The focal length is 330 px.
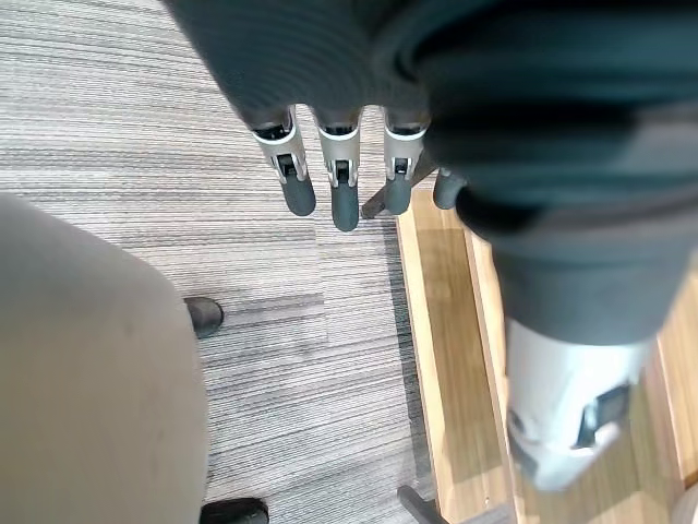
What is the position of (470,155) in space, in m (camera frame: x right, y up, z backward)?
(0.018, 0.018, -0.053)

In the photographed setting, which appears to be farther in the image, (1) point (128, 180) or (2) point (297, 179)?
(1) point (128, 180)

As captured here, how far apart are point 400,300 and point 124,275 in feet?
1.74

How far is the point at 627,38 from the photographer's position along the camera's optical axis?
3.8 centimetres

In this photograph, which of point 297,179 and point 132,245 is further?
point 132,245

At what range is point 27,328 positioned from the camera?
3.46 inches

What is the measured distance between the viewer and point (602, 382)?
0.06 meters

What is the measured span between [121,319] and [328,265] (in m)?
0.47

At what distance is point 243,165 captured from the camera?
1.826ft

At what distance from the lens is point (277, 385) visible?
538 millimetres

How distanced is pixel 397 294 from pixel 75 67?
628 millimetres

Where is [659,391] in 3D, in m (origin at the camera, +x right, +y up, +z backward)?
(0.215, -0.087, -0.237)

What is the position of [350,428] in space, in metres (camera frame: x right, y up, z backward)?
(-0.019, -0.277, -0.577)

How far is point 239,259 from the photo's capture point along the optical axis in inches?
21.11

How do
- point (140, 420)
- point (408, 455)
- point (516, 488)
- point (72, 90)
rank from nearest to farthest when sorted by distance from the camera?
point (140, 420)
point (516, 488)
point (72, 90)
point (408, 455)

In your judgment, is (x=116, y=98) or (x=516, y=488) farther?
(x=116, y=98)

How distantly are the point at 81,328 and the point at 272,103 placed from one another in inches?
3.80

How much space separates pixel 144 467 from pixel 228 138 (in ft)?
1.78

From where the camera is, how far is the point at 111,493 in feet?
0.34

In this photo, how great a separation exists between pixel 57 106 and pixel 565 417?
26.86 inches

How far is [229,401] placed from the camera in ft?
1.67

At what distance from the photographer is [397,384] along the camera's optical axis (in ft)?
2.04

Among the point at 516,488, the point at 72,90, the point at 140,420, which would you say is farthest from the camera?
the point at 72,90
